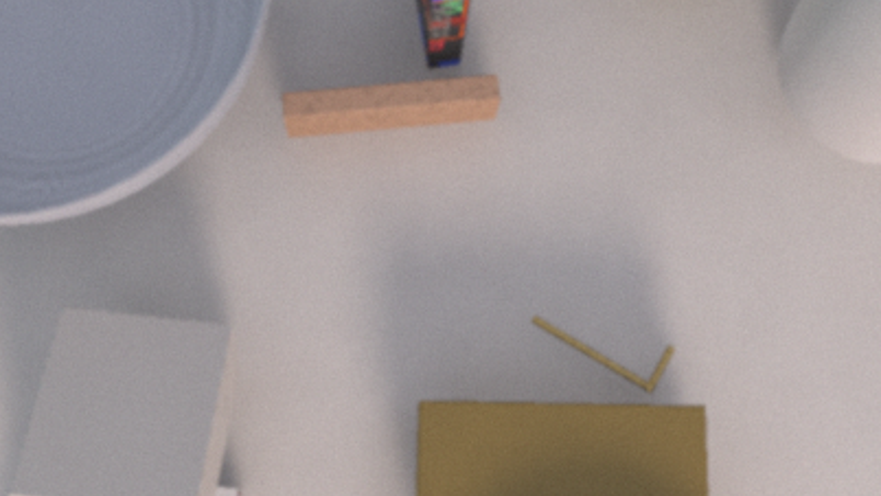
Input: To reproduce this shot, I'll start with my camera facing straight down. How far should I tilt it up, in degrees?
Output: 11
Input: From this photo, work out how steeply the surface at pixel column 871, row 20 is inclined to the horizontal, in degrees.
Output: 90
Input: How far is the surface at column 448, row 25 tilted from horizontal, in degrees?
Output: 90
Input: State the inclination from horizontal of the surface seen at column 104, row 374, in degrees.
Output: 18
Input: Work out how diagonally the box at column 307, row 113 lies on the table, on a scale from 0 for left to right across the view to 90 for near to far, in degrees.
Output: 6
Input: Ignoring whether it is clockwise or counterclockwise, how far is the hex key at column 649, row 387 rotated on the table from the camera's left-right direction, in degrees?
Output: 31
